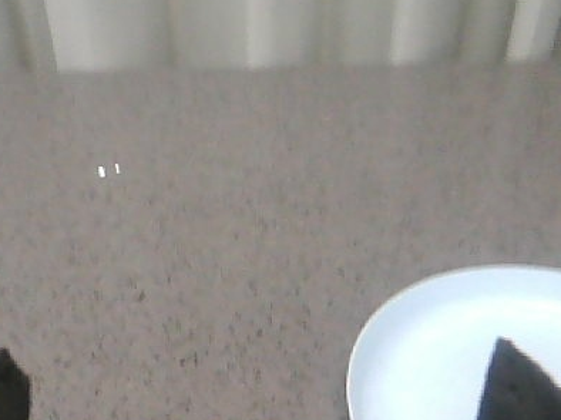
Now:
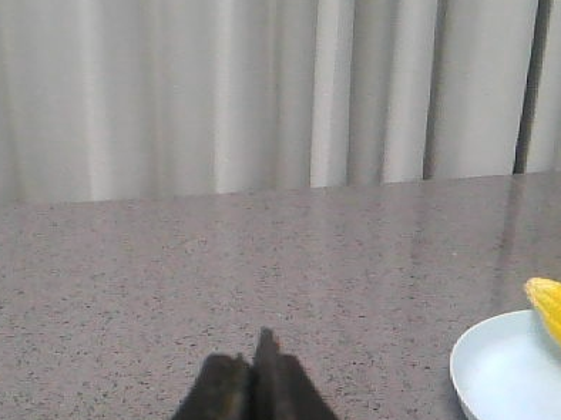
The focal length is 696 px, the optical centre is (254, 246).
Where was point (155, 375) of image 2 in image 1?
[318, 323]
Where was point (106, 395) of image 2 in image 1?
[263, 344]
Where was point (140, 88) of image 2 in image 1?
out of view
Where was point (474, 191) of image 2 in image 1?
out of view
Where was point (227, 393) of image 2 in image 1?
on the gripper
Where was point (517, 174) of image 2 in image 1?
out of view
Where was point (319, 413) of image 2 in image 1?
on the gripper
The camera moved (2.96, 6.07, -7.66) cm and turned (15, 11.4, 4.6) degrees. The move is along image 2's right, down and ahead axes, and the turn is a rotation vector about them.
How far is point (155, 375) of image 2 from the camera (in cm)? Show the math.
In image 1: (318, 323)
Lens distortion: small
With the camera's turn undone = (318, 323) rotated by (-15, -11.4, -4.6) degrees = (192, 518)
Parallax in y = 518 - 375 = 143 px
Pixels from centre = 518 - 246 = 272 px
Depth = (focal length · move down - pixels from centre · move ahead) / parallax = (696 · 6.07 - 272 · (-7.66)) / 143 = (4224.72 - (-2083.52)) / 143 = 6308.24 / 143 = 44.1 cm
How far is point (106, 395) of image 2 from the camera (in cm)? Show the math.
In image 1: (263, 344)
Lens distortion: small
With the camera's turn undone = (263, 344) rotated by (-15, -11.4, -4.6) degrees = (134, 550)
Parallax in y = 550 - 395 = 155 px
Pixels from centre = 550 - 246 = 304 px
Depth = (focal length · move down - pixels from centre · move ahead) / parallax = (696 · 6.07 - 304 · (-7.66)) / 155 = (4224.72 - (-2328.64)) / 155 = 6553.36 / 155 = 42.3 cm
